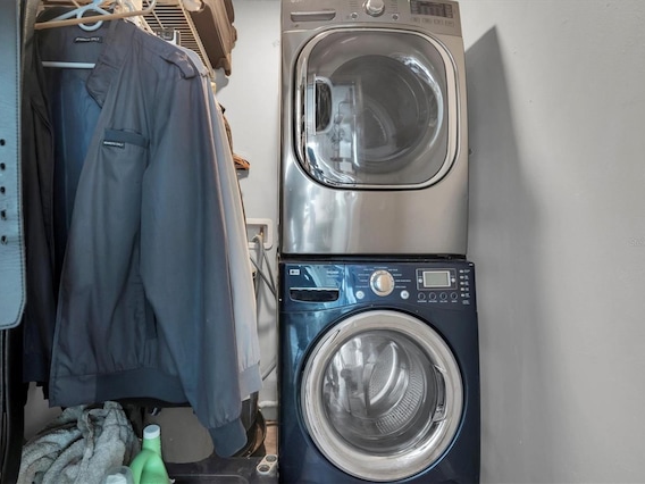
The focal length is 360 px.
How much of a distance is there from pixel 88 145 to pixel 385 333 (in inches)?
39.3

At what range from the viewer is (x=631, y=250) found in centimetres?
76

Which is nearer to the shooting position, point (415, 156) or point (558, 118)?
point (558, 118)

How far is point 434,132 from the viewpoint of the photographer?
4.11 feet

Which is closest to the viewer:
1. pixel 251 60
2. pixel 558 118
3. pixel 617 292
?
pixel 617 292

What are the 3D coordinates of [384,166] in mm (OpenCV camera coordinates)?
(216, -267, 1265)

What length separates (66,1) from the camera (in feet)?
3.20

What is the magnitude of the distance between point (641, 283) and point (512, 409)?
22.5 inches

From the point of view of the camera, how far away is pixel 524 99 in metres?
1.08

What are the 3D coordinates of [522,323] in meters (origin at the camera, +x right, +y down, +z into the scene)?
(0.59, 0.24, 1.07)

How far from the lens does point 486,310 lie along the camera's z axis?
1.25 m

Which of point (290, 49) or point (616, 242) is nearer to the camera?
point (616, 242)

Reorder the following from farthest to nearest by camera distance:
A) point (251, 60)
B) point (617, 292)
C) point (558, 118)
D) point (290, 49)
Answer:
1. point (251, 60)
2. point (290, 49)
3. point (558, 118)
4. point (617, 292)

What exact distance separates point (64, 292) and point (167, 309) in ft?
0.74

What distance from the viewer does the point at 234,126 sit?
1824 mm

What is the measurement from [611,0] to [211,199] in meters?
0.98

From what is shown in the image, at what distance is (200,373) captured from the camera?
77 cm

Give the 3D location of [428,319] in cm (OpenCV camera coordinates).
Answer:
(33, 24, 111)

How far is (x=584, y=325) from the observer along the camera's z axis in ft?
2.85

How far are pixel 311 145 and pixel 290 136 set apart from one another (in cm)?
9

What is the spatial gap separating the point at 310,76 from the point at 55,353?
1073 mm

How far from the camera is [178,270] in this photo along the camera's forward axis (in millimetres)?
780

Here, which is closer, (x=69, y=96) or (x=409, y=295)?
(x=69, y=96)
